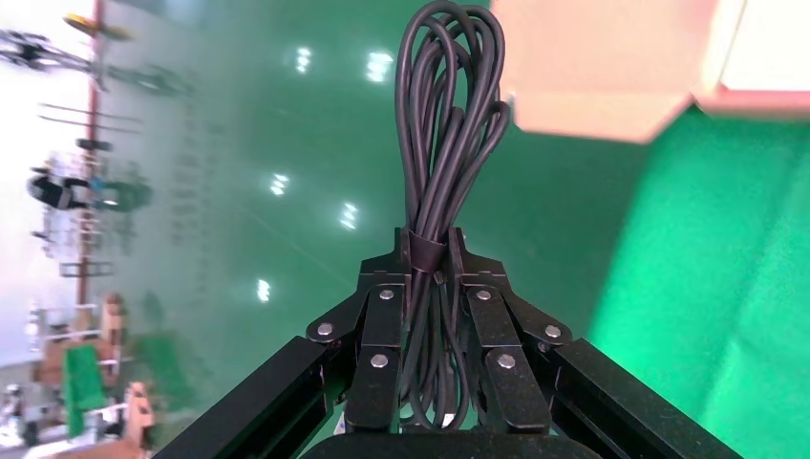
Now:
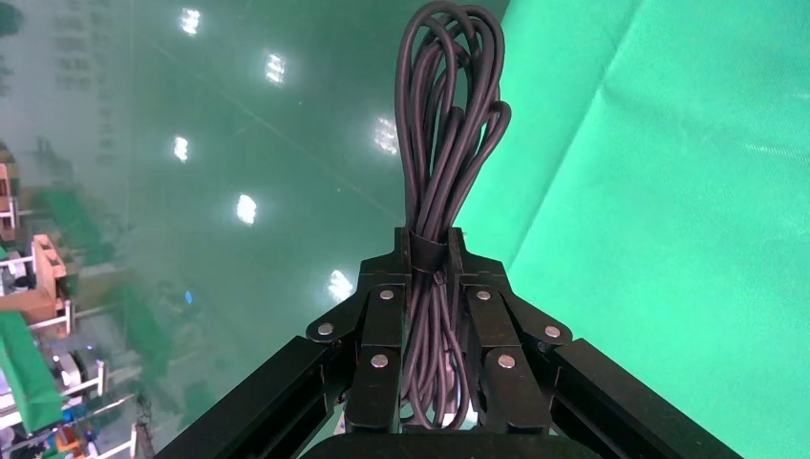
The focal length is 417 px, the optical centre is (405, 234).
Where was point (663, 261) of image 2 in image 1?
out of view
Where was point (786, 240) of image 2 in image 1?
out of view
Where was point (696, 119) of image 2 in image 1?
out of view
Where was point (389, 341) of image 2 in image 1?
on the gripper
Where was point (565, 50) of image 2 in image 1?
[690, 297]
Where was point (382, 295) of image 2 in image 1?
on the gripper
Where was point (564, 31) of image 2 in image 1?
[685, 280]
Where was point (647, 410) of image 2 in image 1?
on the gripper
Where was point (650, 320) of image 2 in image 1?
out of view
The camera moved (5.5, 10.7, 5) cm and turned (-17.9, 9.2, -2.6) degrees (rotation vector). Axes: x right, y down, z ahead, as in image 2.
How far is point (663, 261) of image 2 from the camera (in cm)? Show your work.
In image 1: out of view, so can't triangulate
Depth ≈ 35.9 cm
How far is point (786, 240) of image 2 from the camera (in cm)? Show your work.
In image 1: out of view, so can't triangulate
Depth ≈ 31.0 cm
